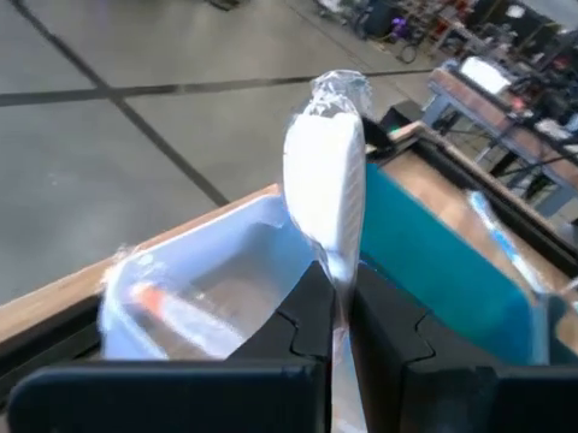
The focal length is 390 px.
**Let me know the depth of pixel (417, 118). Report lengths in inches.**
83.2 in

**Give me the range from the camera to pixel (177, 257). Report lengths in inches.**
7.4 in

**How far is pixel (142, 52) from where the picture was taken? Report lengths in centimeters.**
240.6 cm

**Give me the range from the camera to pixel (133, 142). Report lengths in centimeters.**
169.6 cm

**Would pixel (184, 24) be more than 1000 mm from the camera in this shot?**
Yes

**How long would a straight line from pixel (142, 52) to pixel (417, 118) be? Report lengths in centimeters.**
168.3 cm

